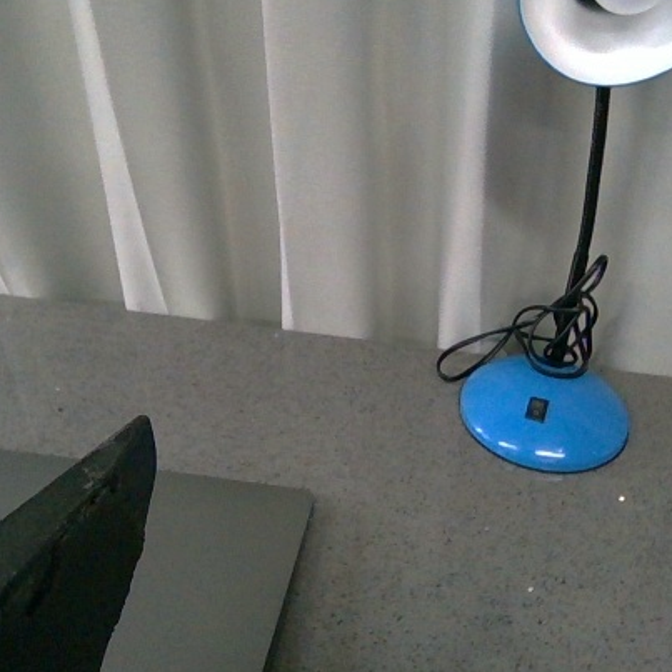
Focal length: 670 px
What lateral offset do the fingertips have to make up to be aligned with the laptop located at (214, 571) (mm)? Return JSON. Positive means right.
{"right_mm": -101}
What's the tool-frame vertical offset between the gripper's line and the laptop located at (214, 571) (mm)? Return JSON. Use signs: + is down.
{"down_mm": 296}
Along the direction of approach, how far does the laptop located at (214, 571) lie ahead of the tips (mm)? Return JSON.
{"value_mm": 196}
